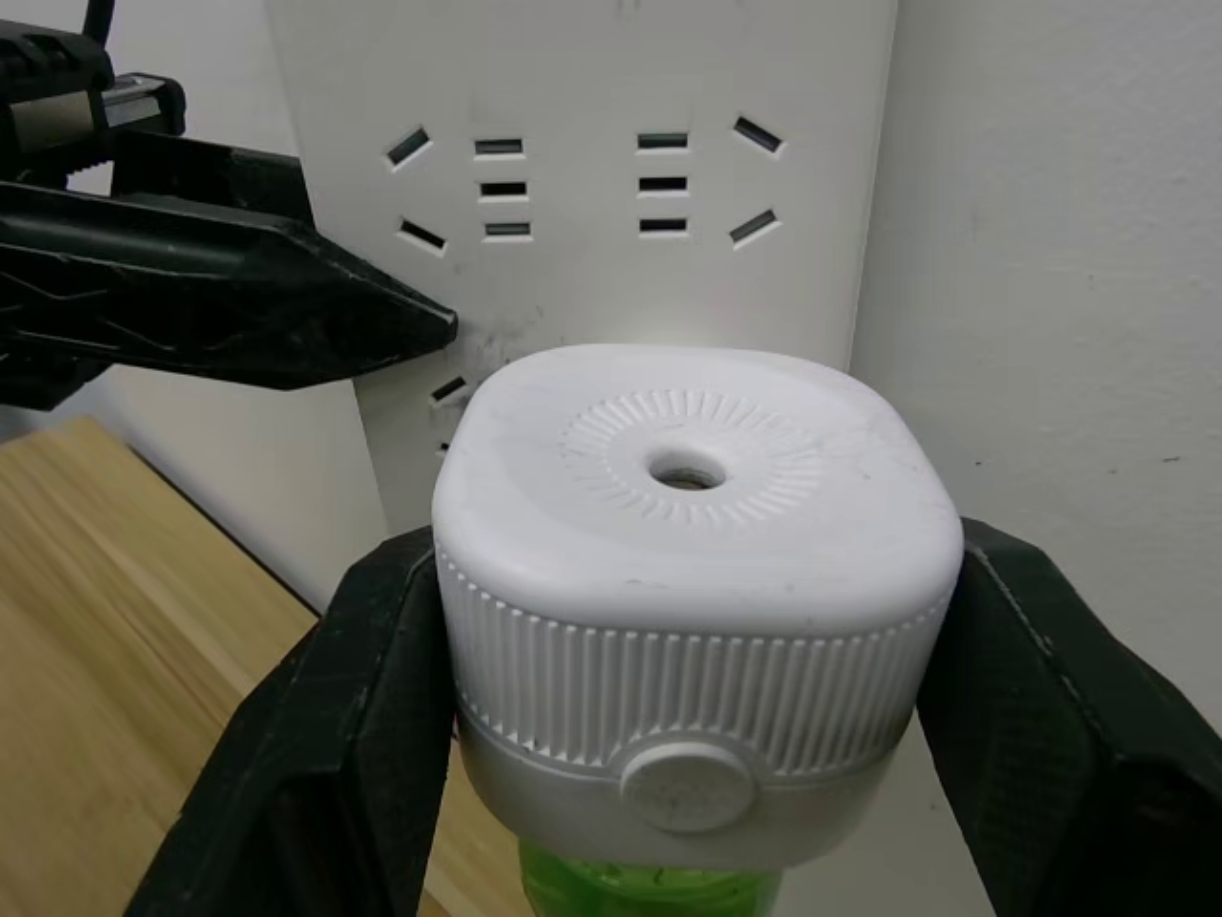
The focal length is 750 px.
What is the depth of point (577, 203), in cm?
11.6
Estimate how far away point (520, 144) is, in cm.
11.3
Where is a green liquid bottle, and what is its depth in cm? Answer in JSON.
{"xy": [629, 887], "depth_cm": 9.6}
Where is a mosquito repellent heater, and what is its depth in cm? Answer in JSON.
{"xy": [695, 575], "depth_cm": 6.6}
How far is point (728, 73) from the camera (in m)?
0.10
